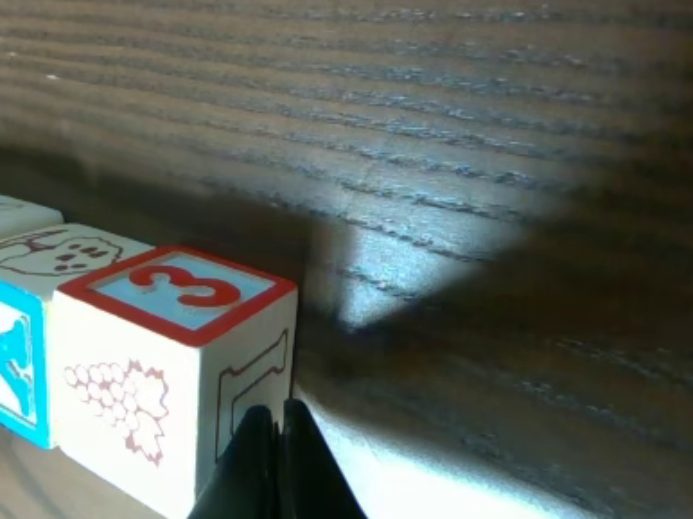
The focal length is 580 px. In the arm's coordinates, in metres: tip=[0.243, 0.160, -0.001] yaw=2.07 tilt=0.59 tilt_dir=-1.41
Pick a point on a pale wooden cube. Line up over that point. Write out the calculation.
Pale wooden cube: at (171, 324)
Where the gripper would land: (305, 412)
Gap right in the image ≈ -0.008 m
Gap up in the image ≈ 0.025 m
Image right, in the arm's axes = (cos(yaw), sin(yaw)) = (cos(2.07), sin(2.07)) = (-0.479, 0.878)
Image up, in the arm's axes = (-sin(yaw), cos(yaw)) = (-0.878, -0.479)
Move = gap right * image right + gap up * image up = -0.008 * (-0.479, 0.878) + 0.025 * (-0.878, -0.479) = (-0.018, -0.019) m
Target = tip + move = (0.243, 0.160) + (-0.018, -0.019) = (0.225, 0.141) m
Length of the move = sqrt((-0.018)^2 + (-0.019)^2) = 0.026 m
Lined up before the move (within 0.02 m)? 0.026 >= 0.02, so no
